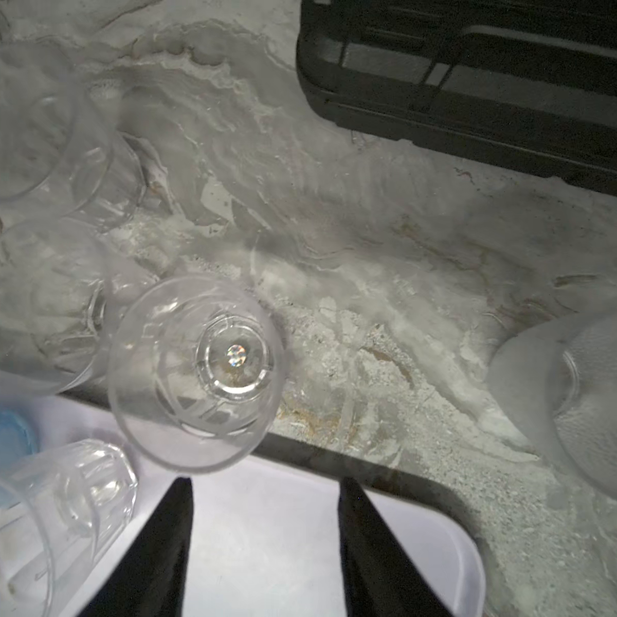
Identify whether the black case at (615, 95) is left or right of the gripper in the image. Right.
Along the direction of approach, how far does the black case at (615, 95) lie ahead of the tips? About 12.0 centimetres.
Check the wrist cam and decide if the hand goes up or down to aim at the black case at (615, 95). Up.
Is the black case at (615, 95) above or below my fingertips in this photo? Above.
